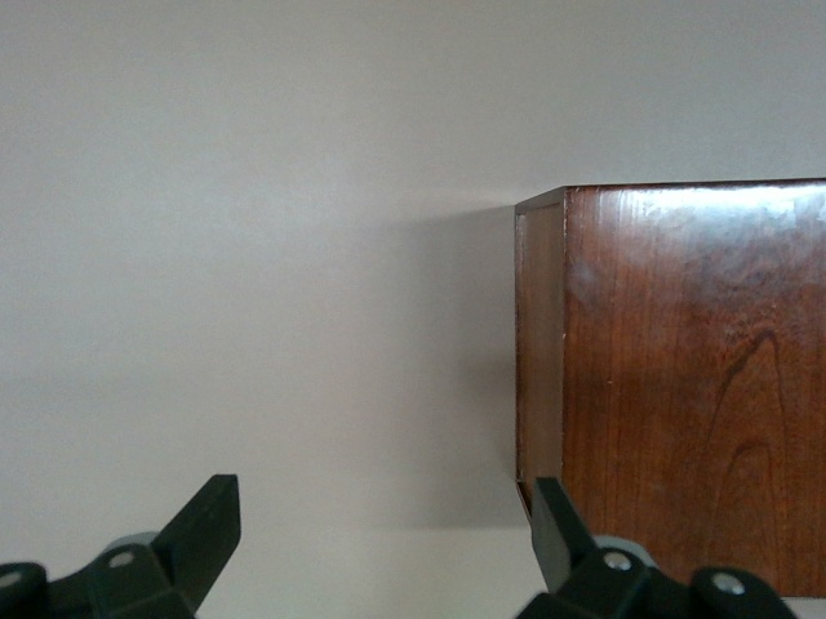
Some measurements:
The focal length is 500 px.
Measured at the fingertips, my distance to the box at (684, 375) is 31.6 centimeters.
